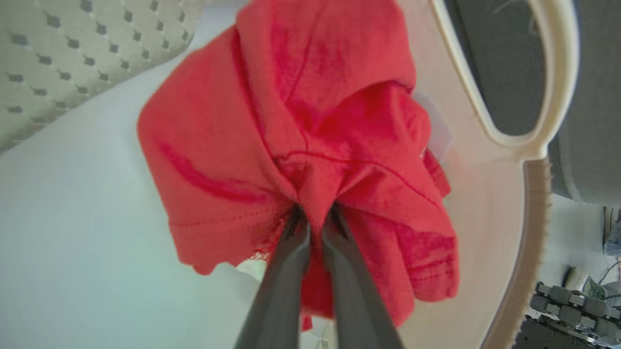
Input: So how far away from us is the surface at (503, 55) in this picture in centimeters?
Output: About 23.1 centimeters.
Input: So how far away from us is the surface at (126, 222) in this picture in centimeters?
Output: About 12.2 centimeters.
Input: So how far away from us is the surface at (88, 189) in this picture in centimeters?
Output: About 11.5 centimeters.
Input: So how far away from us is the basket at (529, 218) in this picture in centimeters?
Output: About 11.4 centimeters.
